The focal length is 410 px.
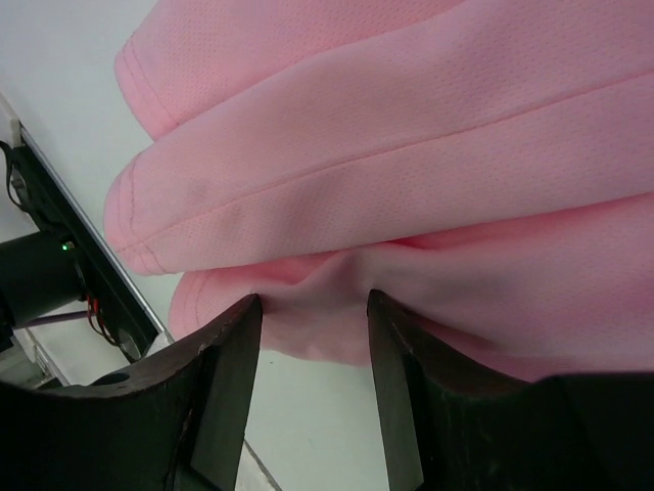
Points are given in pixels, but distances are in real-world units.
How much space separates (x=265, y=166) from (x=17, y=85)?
0.745 feet

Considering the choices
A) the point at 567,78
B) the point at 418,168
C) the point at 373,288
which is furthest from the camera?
the point at 373,288

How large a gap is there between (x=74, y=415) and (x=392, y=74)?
0.329 feet

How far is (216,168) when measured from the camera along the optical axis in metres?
0.141

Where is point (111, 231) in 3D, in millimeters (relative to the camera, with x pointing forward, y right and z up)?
(171, -93, 7)

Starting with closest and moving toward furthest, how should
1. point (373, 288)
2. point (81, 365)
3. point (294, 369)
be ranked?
point (373, 288)
point (294, 369)
point (81, 365)

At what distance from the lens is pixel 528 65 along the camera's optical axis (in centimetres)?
9.2

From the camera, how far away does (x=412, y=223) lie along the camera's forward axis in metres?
0.119

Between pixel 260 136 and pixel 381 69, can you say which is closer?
pixel 381 69

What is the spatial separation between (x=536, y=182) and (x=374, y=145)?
0.044 meters

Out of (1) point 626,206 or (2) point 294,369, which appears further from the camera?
(2) point 294,369

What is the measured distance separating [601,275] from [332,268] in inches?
3.10

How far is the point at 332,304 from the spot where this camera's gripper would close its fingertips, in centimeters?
0.7

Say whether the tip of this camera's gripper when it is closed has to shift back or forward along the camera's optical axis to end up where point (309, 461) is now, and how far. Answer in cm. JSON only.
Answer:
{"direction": "forward", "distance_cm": 7.3}

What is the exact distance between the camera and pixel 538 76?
92 mm

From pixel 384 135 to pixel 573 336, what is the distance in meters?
0.076

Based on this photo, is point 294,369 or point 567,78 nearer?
point 567,78

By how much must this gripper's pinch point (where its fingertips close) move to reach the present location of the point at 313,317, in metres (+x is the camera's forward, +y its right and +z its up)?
(0.010, -0.001, -0.008)

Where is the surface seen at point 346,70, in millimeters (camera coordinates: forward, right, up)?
(112, 5, 50)

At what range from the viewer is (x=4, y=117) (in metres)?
0.290

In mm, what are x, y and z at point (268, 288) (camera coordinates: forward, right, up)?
(155, -23, -15)

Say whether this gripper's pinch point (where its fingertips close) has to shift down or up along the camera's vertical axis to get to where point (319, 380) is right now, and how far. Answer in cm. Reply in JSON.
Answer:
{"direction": "down", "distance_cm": 4.1}

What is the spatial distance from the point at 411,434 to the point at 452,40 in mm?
89

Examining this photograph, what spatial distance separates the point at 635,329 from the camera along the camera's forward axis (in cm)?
10.1

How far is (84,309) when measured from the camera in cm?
37.6

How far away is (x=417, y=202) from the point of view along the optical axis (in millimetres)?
115

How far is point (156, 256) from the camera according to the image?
6.56 inches
